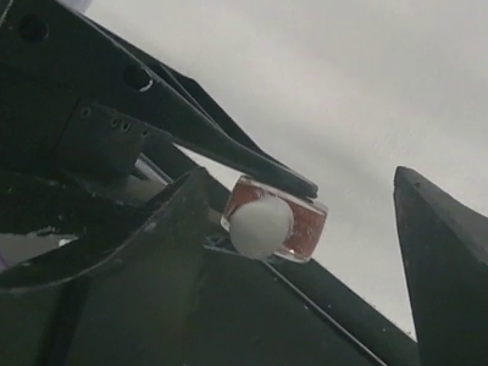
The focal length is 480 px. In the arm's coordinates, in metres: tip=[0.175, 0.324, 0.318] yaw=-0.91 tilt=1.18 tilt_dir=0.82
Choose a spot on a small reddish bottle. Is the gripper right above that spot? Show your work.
Small reddish bottle: pixel (310, 215)
Spot straight below the gripper: (430, 225)
Error right in the picture ≈ -0.007 m
Error up in the picture ≈ -0.009 m, after correcting for the viewing angle (in raw pixels, the point is above the landing spot)
Picture right, in the arm's axes = (cos(yaw), sin(yaw)) = (cos(-0.91), sin(-0.91)) = (0.614, -0.790)
Picture up, in the arm's axes = (-sin(yaw), cos(yaw)) = (0.790, 0.614)
Move = error right · picture right + error up · picture up = -0.007 · (0.614, -0.790) + (-0.009) · (0.790, 0.614) = (-0.011, 0.000) m
Goal = tip + move = (0.175, 0.324) + (-0.011, 0.000) = (0.164, 0.324) m
Length of the move = √((-0.011)² + 0.000²) = 0.011 m
Lined up (within 0.02 m)? 0.011 < 0.02, so yes
